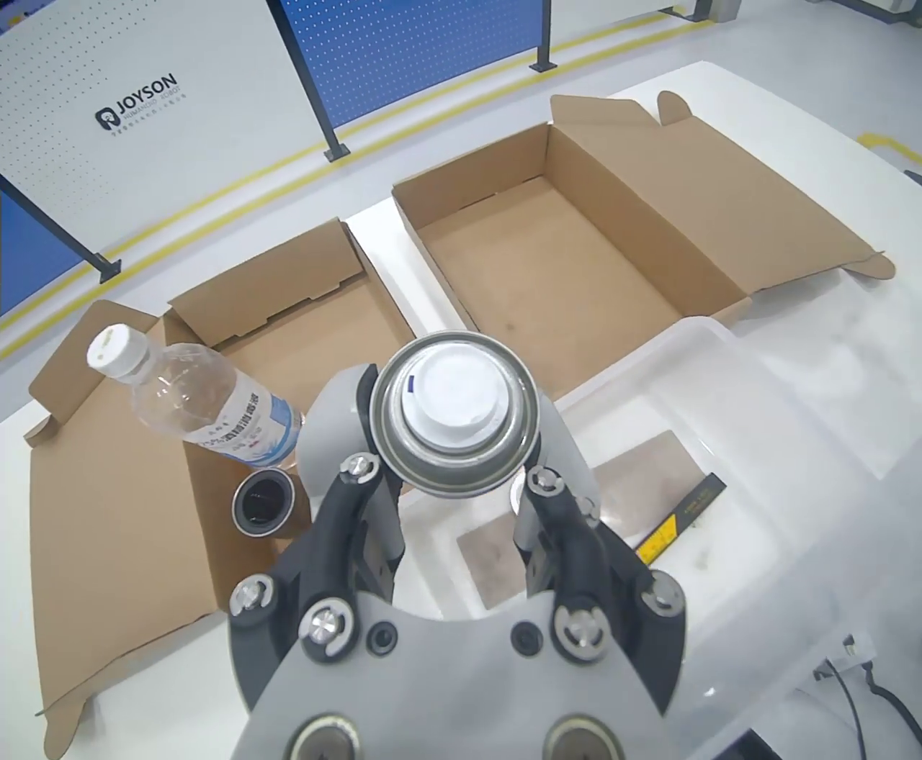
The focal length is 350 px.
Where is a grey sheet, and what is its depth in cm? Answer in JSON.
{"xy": [648, 469], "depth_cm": 29.4}
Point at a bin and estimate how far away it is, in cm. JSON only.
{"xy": [721, 330], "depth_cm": 23.5}
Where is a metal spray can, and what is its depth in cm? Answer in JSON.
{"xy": [454, 426], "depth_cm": 8.9}
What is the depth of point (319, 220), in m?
1.76
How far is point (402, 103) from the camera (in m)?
2.00
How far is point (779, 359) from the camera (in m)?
0.32
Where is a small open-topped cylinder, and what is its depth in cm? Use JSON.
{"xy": [264, 501], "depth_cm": 26.9}
